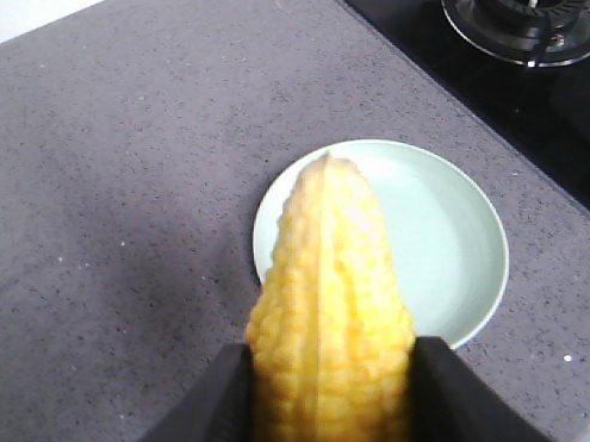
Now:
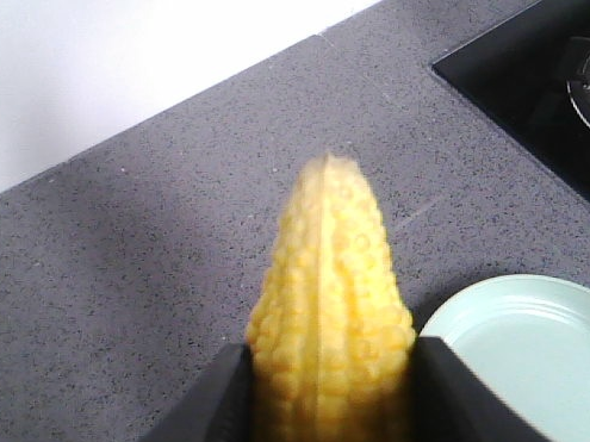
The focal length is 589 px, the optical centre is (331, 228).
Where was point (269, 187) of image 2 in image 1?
[161, 76]
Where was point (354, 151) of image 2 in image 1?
[243, 49]
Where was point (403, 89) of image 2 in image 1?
[294, 0]
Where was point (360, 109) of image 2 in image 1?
[253, 14]
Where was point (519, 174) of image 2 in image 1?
[389, 69]
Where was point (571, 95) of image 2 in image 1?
[444, 5]
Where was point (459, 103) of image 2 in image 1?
[344, 11]
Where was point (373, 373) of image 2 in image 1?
moved
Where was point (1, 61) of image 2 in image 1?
out of view
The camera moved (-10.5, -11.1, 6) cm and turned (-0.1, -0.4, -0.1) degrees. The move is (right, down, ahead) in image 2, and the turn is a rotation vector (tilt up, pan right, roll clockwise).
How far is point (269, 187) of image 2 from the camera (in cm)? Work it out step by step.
Match in image 1: (161, 76)
Lens distortion: small
Without the rotation = (161, 76) rotated by (0.1, 0.4, 0.1) degrees = (166, 75)
Disparity in y = 75 − 187 = -112 px
Pixels from centre = 75 − 228 = -153 px
Depth = (focal length × move down − pixels from centre × move ahead) / disparity = (589 × (-11.1) − (-153) × 6) / (-112) = (-6537.9 − (-918)) / (-112) = -5619.9 / (-112) = 50.2 cm
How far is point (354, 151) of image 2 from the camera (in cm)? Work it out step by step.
Match in image 1: (243, 49)
Lens distortion: small
Without the rotation = (243, 49) rotated by (0.1, 0.4, 0.1) degrees = (247, 48)
Disparity in x = 247 − 354 = -107 px
Pixels from centre = 247 − 331 = -84 px
Depth = (focal length × move right − pixels from centre × move ahead) / disparity = (589 × (-10.5) − (-84) × 6) / (-107) = (-6184.5 − (-504)) / (-107) = -5680.5 / (-107) = 53.1 cm
